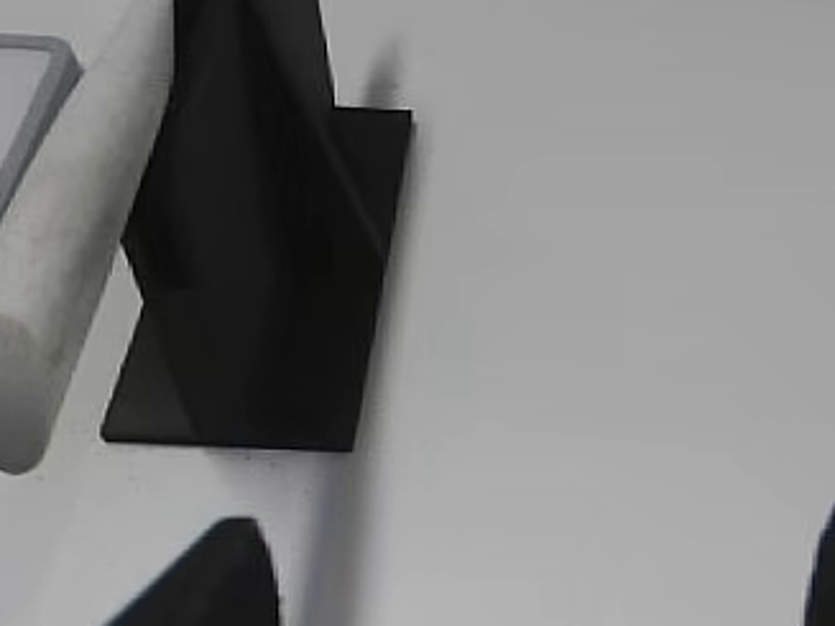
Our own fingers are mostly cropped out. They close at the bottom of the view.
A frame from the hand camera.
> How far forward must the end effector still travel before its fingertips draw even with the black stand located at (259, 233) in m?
approximately 0.25 m
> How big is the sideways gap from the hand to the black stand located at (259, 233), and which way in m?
0.08 m left
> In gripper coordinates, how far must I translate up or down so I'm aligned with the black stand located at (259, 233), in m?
0.05 m down
